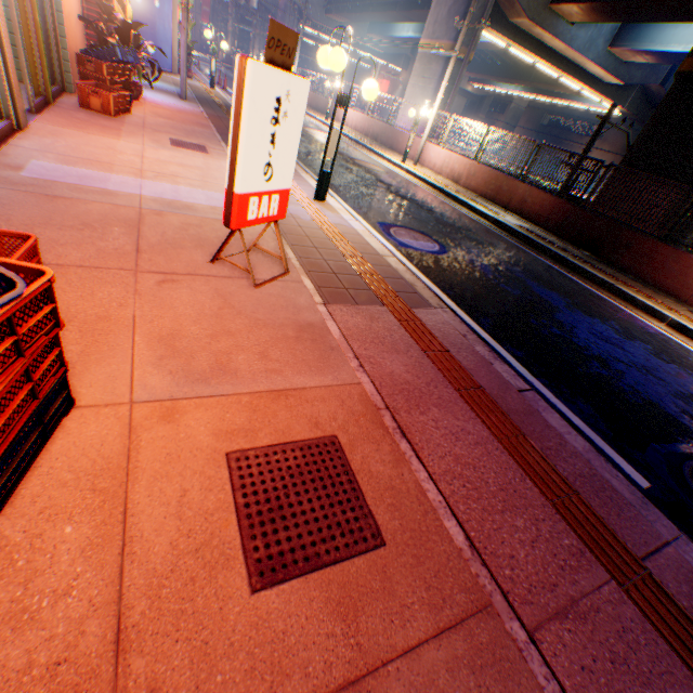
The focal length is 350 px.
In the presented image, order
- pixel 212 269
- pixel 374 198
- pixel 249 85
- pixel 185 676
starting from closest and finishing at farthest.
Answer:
pixel 185 676 → pixel 249 85 → pixel 212 269 → pixel 374 198

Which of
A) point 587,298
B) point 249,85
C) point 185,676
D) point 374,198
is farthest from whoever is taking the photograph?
point 374,198

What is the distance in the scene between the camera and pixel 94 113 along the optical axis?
6.80 meters

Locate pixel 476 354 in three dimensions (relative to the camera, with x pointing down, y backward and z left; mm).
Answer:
(82, -3506, -1320)

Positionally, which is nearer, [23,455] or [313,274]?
[23,455]

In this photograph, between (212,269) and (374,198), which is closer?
(212,269)

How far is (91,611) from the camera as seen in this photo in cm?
122

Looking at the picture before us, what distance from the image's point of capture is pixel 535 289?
668cm

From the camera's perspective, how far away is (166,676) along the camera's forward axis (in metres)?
1.15

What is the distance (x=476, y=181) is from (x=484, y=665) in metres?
15.4

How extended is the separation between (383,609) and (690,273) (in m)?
11.0

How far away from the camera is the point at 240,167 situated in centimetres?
269

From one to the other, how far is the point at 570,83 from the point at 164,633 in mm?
31611

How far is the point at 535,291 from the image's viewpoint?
21.5 feet

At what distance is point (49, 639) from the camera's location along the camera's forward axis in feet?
3.74

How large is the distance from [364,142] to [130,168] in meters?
16.3

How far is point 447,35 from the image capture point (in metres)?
17.1

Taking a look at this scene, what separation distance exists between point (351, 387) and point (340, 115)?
2653 centimetres

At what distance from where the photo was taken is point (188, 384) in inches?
84.4

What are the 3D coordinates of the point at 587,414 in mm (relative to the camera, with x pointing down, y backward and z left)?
(708, -3623, -2519)

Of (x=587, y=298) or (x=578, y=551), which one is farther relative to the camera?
(x=587, y=298)

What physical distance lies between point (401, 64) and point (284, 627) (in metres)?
59.0

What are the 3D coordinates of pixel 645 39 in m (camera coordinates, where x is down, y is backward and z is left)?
(-15.86, -17.91, -15.47)
